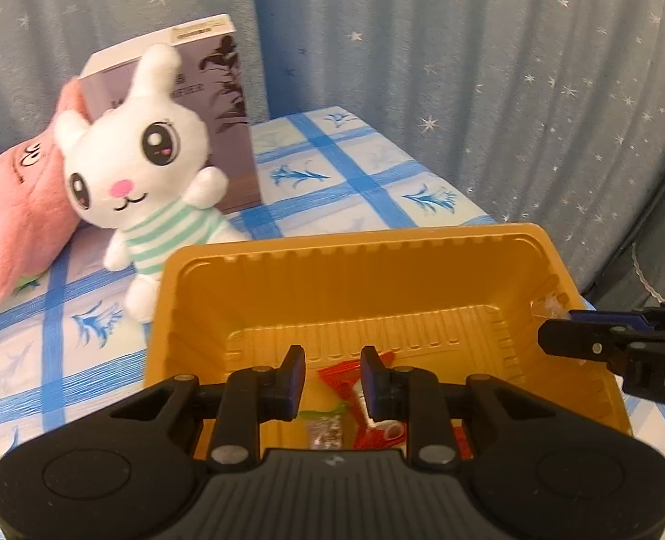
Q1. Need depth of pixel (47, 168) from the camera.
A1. 23.9 cm

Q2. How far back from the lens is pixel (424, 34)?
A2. 44.0 cm

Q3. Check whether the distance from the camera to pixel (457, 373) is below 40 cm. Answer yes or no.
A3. yes

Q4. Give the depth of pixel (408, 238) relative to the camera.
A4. 22.5 cm

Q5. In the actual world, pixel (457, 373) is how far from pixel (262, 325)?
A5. 14.6 cm

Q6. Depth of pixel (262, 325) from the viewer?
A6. 25.5 cm

